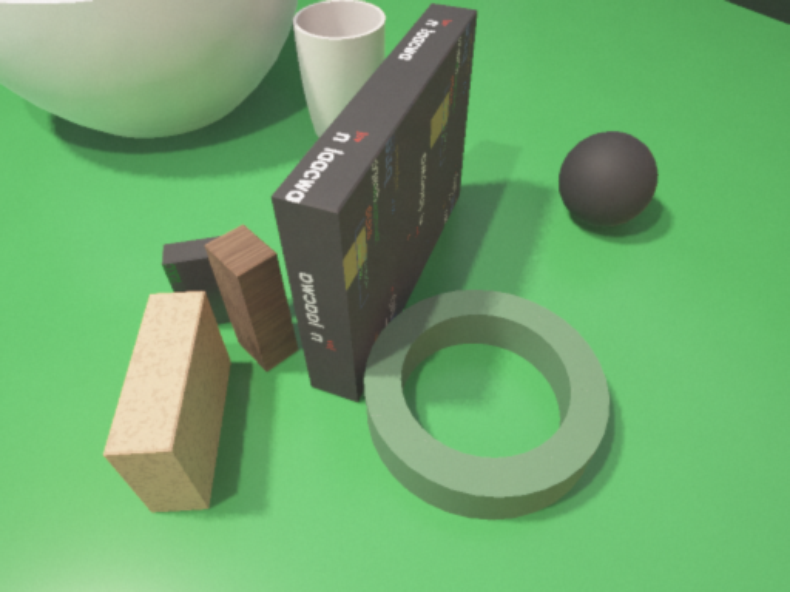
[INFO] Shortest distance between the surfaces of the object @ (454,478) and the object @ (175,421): 3in
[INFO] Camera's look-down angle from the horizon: 48°
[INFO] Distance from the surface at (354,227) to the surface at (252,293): 3in
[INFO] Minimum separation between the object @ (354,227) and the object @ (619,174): 2in
